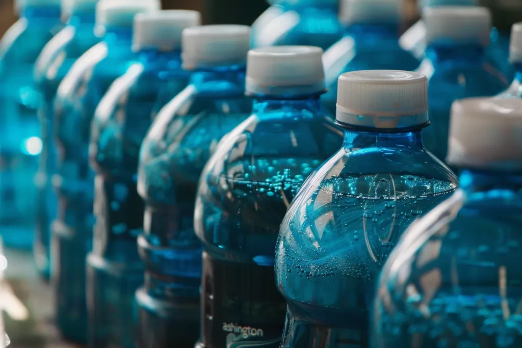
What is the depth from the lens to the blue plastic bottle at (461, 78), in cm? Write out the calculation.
Edge pixels: (433, 6), (443, 161)
True size parallel to the image plane ≈ 6.2 cm
Size in pixels = √((443 − 433)² + (161 − 6)²) = 155 px
Focal length ≈ 1670 px
Distance = focal length × true size / size in pixels = 1670 × 6.2 / 155 = 66.8 cm
